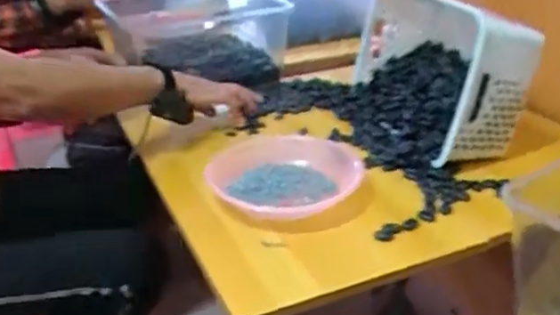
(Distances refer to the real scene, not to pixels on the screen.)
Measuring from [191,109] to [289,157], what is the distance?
0.621ft

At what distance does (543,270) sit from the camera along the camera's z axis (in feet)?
1.958

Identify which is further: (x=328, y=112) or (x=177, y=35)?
(x=177, y=35)

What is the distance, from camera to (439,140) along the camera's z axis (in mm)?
812

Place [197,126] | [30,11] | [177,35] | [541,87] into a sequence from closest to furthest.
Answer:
[541,87] → [197,126] → [177,35] → [30,11]

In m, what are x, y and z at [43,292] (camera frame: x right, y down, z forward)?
(-0.315, 0.179, 0.813)

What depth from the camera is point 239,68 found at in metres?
1.171

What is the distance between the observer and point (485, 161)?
81.9 centimetres

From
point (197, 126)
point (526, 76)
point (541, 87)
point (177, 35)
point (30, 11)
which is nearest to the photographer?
point (526, 76)

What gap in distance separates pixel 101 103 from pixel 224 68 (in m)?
0.392

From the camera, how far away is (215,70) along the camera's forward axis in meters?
1.179

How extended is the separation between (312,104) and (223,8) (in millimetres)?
789

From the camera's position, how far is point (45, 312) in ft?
2.765

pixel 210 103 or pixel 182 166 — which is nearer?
pixel 182 166

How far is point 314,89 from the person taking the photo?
3.439 feet

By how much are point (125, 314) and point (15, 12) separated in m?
0.896

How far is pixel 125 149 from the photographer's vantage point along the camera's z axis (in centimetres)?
137.4

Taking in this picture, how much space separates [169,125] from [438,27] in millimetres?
426

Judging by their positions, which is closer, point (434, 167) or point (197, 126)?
point (434, 167)

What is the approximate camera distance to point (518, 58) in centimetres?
73.3

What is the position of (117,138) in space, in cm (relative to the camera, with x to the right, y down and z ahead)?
(-35.1, -4.1, 132.4)

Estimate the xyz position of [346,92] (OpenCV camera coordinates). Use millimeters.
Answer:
(111, -107, 1016)

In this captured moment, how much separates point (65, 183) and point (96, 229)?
0.099 metres
